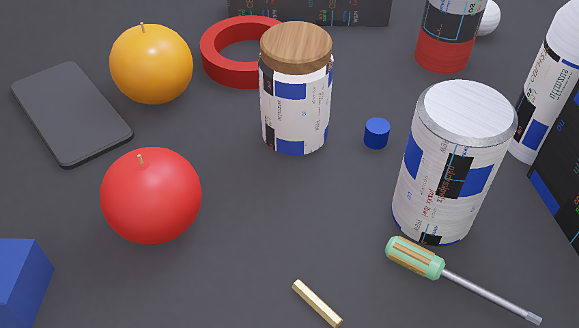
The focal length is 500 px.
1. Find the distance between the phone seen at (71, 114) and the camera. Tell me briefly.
Its depth is about 49.4 cm.
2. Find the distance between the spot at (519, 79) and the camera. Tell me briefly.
Its depth is about 54.5 cm.
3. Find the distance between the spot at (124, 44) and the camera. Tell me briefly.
Its depth is about 46.8 cm.
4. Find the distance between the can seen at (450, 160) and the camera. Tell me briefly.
Its depth is about 32.6 cm.
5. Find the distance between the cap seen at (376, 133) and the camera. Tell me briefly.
Its depth is about 45.9 cm.
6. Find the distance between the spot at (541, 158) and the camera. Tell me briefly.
Its depth is about 42.6 cm.
